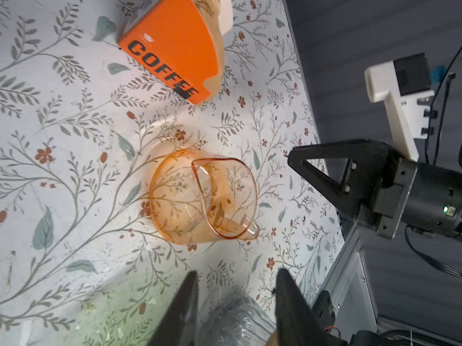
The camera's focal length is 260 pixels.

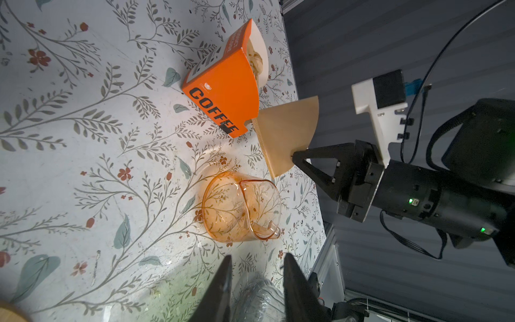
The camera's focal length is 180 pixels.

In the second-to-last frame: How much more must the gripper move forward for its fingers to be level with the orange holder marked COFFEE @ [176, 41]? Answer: ~19.8 cm.
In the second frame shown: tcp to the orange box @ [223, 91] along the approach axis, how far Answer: ~18.7 cm.
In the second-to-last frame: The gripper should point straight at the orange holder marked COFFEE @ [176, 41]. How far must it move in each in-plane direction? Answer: 5.4 cm left / 5.6 cm up.
